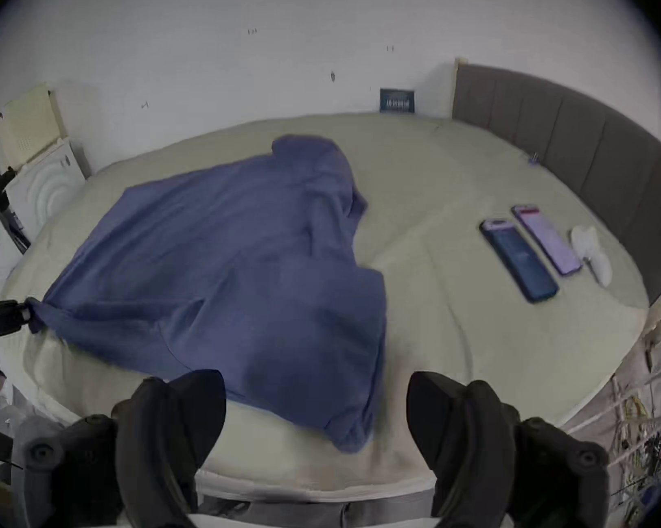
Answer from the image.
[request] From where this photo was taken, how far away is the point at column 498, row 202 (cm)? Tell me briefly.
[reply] 35.0 cm.
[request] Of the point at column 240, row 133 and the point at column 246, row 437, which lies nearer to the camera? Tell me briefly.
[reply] Closer: the point at column 246, row 437
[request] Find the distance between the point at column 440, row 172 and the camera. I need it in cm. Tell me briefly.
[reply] I'd say 42.0 cm.
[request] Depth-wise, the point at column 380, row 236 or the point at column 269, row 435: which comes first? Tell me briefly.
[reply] The point at column 269, row 435 is closer to the camera.
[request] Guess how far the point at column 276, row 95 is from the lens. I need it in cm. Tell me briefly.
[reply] The camera is 87.1 cm from the point at column 276, row 95.
